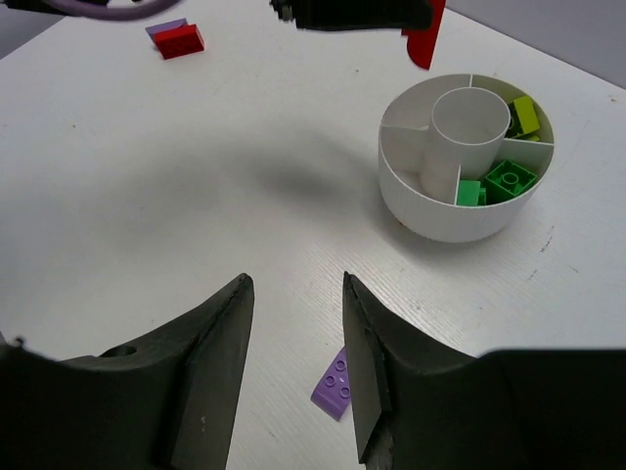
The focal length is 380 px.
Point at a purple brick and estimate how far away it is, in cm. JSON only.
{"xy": [331, 394], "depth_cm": 33.1}
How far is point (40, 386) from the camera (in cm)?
3.9
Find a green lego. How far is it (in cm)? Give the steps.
Pixel: (510, 180)
Edge pixels: (487, 190), (527, 169)
Span in the image = sqrt((527 - 487)^2 + (190 - 169)^2) = 45 px
Real span ≈ 4.1 cm
Depth = focal length * real span / span in the image = 380 * 4.1 / 45 = 34.6 cm
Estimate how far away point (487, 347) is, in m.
0.35
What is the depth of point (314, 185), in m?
0.45
